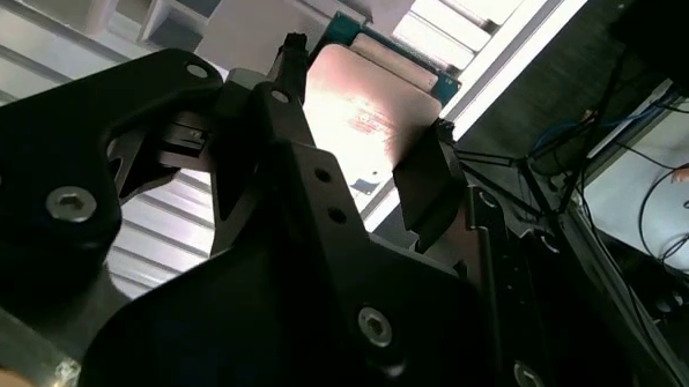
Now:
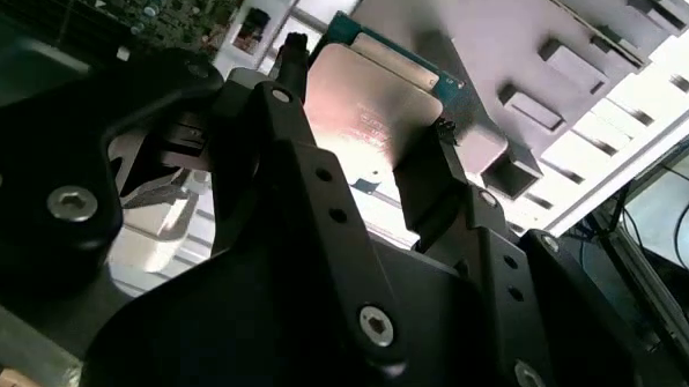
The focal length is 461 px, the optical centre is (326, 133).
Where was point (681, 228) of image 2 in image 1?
[645, 212]
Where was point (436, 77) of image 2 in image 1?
moved
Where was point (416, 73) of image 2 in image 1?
moved
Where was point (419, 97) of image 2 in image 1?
moved
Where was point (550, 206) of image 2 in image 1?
hidden
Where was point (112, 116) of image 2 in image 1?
on the gripper
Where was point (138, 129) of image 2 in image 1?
on the gripper
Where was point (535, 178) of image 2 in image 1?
hidden
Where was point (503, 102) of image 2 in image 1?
out of view
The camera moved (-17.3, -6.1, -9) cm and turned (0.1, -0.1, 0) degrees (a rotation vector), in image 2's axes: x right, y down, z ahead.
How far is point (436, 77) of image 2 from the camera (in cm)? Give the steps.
In image 1: it moved, so can't triangulate
Depth ≈ 14.0 cm
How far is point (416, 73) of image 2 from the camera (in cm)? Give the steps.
In image 1: it moved, so can't triangulate
Depth ≈ 13.8 cm
